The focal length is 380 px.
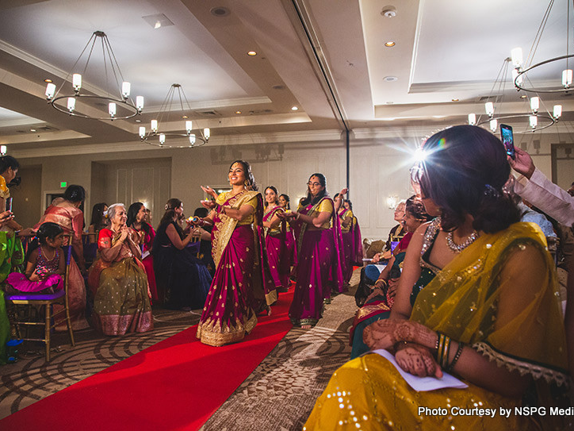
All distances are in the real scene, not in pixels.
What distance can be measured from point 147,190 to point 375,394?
1192cm

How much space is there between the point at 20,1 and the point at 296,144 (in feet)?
22.4

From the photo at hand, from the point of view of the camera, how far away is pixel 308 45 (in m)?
4.71

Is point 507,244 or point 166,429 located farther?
point 166,429

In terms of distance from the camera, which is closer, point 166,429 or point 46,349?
point 166,429

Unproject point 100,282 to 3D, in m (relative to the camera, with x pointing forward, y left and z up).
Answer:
(3.44, 1.71, -0.62)

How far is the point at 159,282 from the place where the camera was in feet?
15.1

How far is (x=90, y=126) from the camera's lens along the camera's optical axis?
900cm

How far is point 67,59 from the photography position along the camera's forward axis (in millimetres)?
6040

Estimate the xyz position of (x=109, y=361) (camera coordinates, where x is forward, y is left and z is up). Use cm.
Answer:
(267, 127, -104)

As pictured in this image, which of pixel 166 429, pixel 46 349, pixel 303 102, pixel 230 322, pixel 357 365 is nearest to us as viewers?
pixel 357 365

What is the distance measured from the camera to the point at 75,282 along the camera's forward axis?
3.53 m

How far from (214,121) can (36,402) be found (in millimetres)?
8149

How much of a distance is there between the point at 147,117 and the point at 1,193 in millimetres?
6222

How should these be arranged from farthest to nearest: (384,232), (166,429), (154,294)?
(384,232), (154,294), (166,429)

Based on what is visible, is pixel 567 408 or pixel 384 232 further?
pixel 384 232

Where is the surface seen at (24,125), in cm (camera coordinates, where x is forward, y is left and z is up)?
(961, 676, 233)

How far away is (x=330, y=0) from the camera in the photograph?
3.92 metres

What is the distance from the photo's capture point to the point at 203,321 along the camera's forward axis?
3148 millimetres

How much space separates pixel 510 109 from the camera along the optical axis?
8209 mm

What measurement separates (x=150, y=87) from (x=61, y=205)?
4.17 metres

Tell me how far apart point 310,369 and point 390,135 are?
8164 mm

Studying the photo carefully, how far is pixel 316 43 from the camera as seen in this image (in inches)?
186
